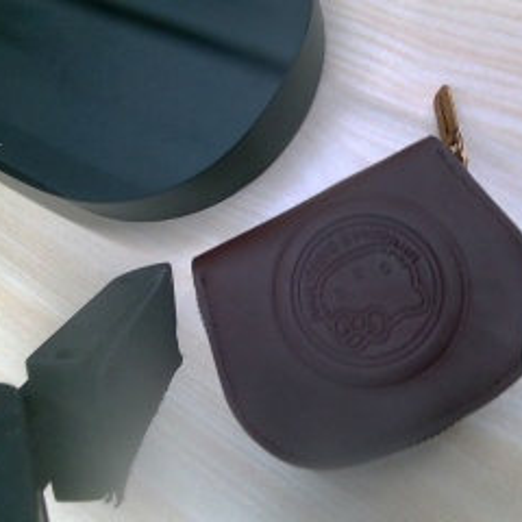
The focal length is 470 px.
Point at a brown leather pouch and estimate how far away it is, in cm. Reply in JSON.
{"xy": [364, 296], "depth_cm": 15.0}
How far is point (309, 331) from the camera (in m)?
0.151
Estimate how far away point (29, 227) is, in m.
0.210
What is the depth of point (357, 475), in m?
0.167
